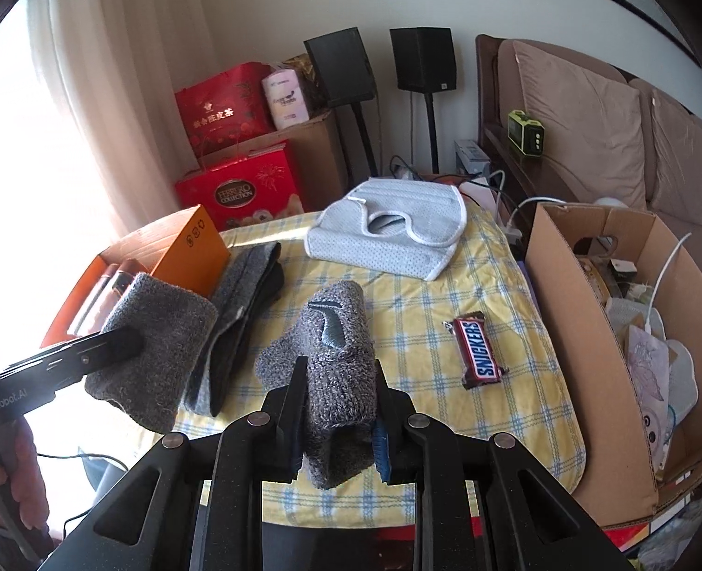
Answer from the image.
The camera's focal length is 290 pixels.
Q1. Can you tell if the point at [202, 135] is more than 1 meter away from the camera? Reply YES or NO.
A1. NO

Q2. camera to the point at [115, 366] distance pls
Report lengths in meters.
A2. approx. 0.115 meters

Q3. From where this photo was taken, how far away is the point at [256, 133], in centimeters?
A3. approx. 63.4 centimeters

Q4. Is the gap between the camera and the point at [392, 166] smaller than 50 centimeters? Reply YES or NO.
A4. NO

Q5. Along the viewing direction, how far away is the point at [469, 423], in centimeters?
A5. approx. 18.9 centimeters

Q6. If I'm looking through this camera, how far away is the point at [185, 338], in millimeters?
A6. approx. 143 millimeters

